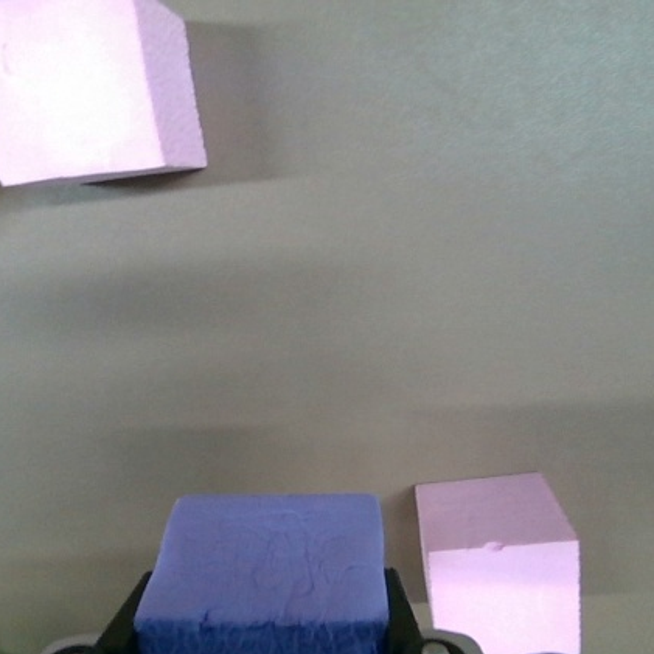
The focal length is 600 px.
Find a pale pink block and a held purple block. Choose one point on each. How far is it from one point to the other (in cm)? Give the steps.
Pale pink block: at (499, 563), depth ≈ 24.7 cm
Held purple block: at (269, 584), depth ≈ 13.5 cm
Gap across the image ≈ 9.2 cm
Depth gap = 24.7 − 13.5 = 11.2 cm
Distance = √(gap across the image² + depth gap²) = √(9.2² + 11.2²) = 14.5 cm
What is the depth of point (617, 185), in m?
0.253
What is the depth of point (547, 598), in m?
0.248
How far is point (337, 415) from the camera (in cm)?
29.8
